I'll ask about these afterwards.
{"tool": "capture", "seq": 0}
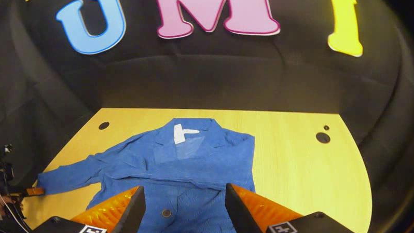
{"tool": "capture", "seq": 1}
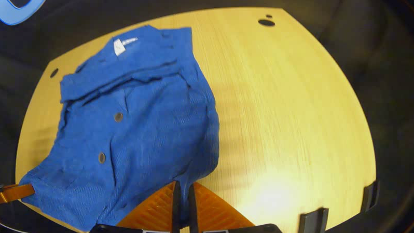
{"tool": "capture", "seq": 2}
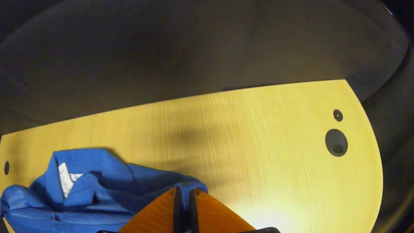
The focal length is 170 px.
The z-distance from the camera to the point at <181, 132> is 25.8 centimeters.
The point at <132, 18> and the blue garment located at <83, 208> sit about 32.0 centimeters from each other.
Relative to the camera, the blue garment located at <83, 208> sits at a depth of 17.6 centimeters.
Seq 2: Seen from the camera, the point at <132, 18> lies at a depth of 13.0 centimeters.
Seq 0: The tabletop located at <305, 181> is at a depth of 35.1 centimeters.
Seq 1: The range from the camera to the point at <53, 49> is 47.0 centimeters.
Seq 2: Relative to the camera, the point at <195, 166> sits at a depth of 22.9 centimeters.
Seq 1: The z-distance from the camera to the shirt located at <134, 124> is 28.6 centimeters.
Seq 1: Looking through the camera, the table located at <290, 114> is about 29.5 centimeters away.
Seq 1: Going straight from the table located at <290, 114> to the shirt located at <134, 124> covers 29.7 centimeters.
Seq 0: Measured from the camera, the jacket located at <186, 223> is 28.3 centimeters away.
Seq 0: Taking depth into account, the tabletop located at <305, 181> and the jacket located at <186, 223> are 31.8 centimeters apart.
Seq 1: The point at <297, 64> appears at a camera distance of 35.5 centimeters.
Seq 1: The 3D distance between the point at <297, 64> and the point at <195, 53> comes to 26.1 centimeters.
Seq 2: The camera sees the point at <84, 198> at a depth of 18.4 centimeters.
